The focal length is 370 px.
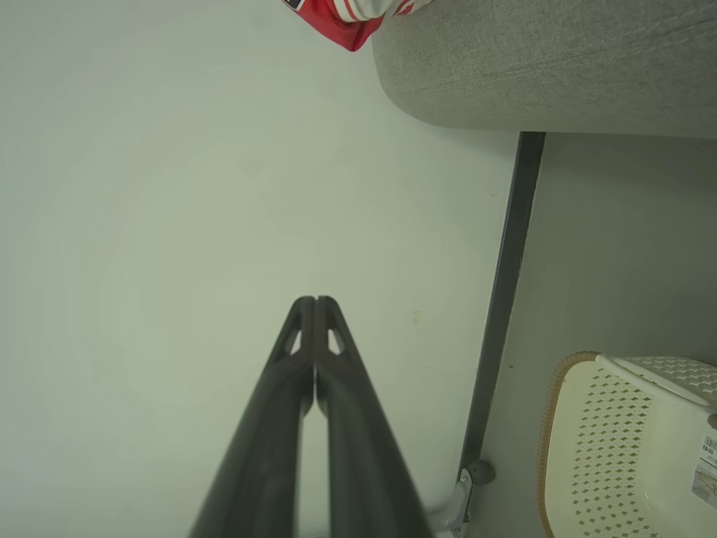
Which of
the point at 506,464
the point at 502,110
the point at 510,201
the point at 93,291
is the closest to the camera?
the point at 502,110

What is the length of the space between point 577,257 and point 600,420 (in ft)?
0.856

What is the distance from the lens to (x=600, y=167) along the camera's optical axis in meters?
0.576

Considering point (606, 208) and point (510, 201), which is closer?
point (606, 208)

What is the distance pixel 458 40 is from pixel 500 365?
2.337 feet

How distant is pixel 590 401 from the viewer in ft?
1.527

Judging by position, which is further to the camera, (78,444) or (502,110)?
(78,444)

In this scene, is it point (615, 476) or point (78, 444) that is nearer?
point (615, 476)

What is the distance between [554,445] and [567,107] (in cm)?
44.0

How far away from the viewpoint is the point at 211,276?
63.3 centimetres

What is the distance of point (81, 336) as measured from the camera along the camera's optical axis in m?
0.594

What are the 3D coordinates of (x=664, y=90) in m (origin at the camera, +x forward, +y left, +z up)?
(0.171, -0.134, 0.078)

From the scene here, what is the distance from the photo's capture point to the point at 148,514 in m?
0.765

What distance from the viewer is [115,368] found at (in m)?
0.629

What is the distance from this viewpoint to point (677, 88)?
166 mm

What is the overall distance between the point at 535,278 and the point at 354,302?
346 mm

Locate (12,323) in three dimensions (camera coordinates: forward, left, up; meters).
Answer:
(0.557, 0.582, -0.090)

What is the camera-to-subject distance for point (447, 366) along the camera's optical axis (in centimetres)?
81.2

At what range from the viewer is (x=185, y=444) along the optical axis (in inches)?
28.75

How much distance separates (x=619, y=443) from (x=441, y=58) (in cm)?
52.8

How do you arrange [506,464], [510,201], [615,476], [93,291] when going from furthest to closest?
[506,464], [510,201], [93,291], [615,476]

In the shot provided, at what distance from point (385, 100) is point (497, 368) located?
60.6 cm

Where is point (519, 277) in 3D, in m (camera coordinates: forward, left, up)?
(0.759, -0.321, -0.019)
